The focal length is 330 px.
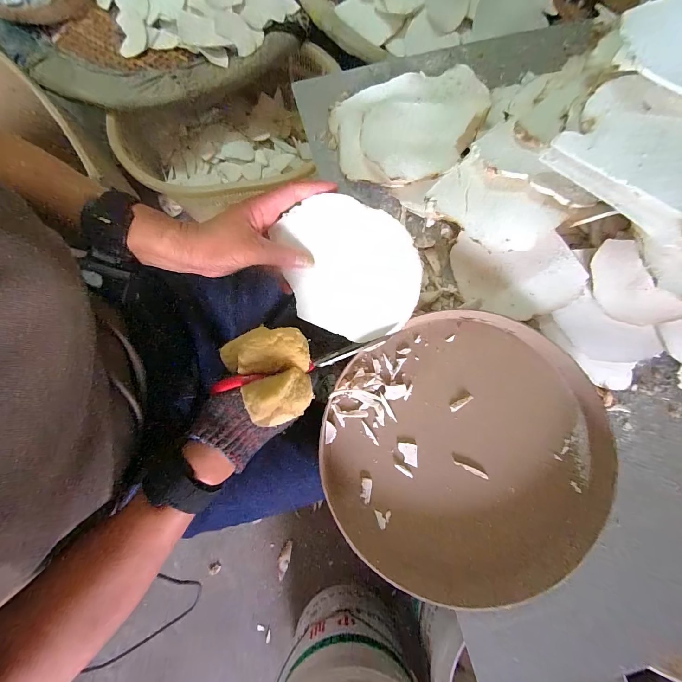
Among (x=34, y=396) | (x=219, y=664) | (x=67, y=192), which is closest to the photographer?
(x=34, y=396)

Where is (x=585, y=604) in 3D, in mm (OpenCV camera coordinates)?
(270, 291, 359)

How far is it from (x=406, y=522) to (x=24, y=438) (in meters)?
0.350

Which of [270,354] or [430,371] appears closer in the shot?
[270,354]

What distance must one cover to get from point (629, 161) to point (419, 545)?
43.8cm

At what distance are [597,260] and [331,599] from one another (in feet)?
2.843

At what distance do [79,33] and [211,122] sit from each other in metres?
0.395

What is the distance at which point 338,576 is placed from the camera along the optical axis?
0.801 m

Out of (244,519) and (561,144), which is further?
(244,519)

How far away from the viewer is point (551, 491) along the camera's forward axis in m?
0.361

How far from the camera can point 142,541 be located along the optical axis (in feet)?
0.803

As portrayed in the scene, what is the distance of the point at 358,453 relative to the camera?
0.386 m

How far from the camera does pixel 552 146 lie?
0.320 m

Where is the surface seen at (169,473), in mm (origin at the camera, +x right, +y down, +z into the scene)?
(-141, 109, 267)

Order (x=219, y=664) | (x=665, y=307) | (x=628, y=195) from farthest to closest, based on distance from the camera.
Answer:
(x=219, y=664), (x=665, y=307), (x=628, y=195)

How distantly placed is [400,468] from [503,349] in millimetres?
187

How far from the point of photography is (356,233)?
0.318 m

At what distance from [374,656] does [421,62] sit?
3.221 feet

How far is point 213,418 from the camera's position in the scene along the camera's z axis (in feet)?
0.901

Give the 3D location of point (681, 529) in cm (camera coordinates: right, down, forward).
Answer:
(38.0, 21.0, 36.3)

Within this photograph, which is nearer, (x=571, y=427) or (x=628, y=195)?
(x=628, y=195)

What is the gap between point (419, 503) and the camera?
37.6 cm

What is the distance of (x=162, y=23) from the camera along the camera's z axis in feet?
2.727
